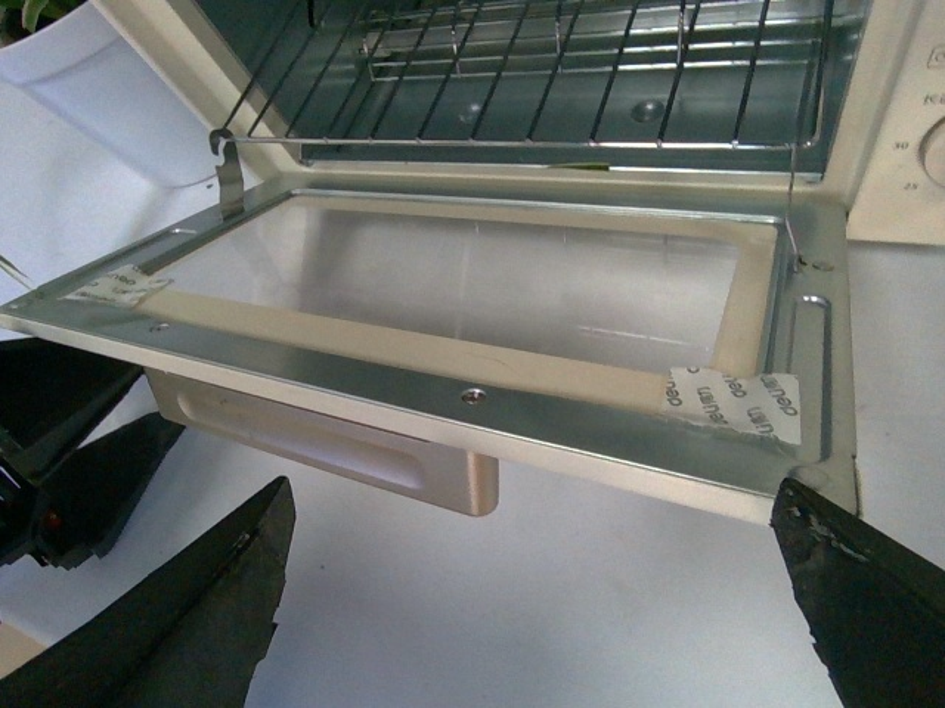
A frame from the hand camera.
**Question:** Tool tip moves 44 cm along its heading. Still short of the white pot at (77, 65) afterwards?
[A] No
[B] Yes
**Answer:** A

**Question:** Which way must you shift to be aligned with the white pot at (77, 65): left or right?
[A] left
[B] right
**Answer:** A

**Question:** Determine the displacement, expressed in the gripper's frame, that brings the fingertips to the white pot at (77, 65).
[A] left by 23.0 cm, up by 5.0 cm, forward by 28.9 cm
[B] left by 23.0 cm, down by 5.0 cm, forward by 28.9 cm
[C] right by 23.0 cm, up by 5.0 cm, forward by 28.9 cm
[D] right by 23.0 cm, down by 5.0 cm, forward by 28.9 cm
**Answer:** A

